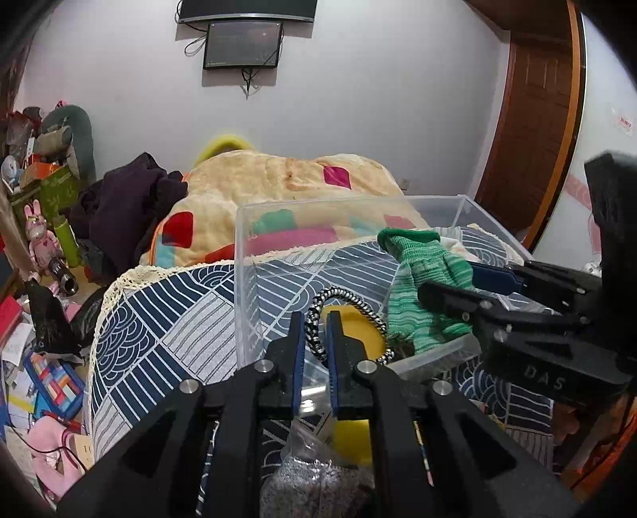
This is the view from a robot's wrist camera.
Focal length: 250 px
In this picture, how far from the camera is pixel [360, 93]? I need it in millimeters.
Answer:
It's 1266 mm away.
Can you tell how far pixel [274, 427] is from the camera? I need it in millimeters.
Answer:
Roughly 134 mm from the viewpoint.
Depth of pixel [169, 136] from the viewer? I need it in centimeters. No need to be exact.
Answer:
Close to 110 cm.
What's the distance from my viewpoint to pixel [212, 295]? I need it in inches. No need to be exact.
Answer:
9 in.
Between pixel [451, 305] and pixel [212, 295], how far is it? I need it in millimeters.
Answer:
Approximately 203 mm.
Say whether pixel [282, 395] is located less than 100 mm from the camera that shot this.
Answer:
yes
